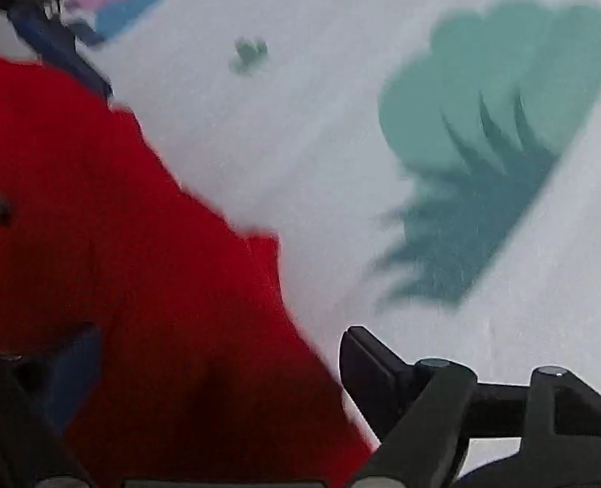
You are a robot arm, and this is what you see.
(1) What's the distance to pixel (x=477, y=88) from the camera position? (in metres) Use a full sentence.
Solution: The camera sees pixel (x=477, y=88) at a depth of 0.243 m.
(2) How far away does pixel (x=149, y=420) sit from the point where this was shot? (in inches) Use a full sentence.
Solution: From the viewpoint of this photo, pixel (x=149, y=420) is 5.2 in away.
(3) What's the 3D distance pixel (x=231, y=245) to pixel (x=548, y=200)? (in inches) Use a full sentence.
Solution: Taking depth into account, pixel (x=231, y=245) and pixel (x=548, y=200) are 5.4 in apart.
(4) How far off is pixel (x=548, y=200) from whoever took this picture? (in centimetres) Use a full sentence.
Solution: From the viewpoint of this photo, pixel (x=548, y=200) is 21.1 cm away.
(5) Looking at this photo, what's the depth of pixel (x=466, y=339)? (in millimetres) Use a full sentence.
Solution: Seen from the camera, pixel (x=466, y=339) lies at a depth of 193 mm.
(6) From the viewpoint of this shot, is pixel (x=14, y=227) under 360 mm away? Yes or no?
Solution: yes
